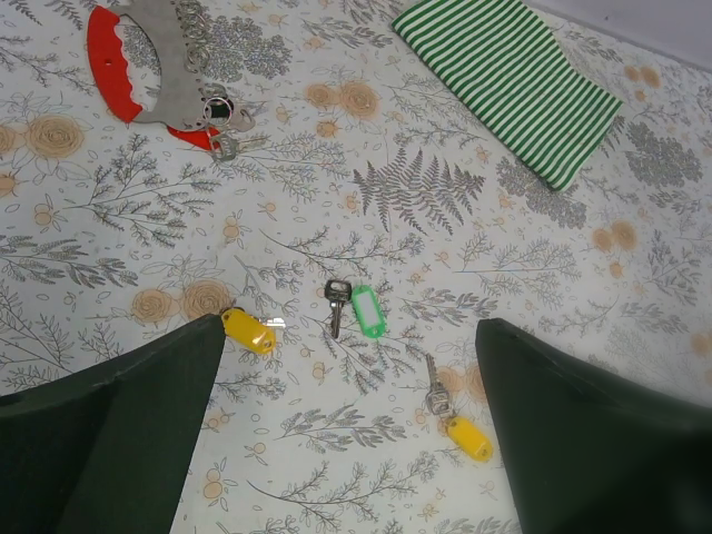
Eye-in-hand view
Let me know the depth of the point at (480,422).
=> 0.399 m
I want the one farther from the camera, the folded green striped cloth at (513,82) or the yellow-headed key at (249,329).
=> the folded green striped cloth
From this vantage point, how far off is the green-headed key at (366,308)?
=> 0.389 m
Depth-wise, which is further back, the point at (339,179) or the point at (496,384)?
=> the point at (339,179)
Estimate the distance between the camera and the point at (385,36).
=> 0.498 m
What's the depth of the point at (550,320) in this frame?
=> 0.459 m
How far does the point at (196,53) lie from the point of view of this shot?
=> 0.410 m
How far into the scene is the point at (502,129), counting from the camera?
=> 0.506 m
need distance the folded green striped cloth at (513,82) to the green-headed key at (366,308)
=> 0.358 m
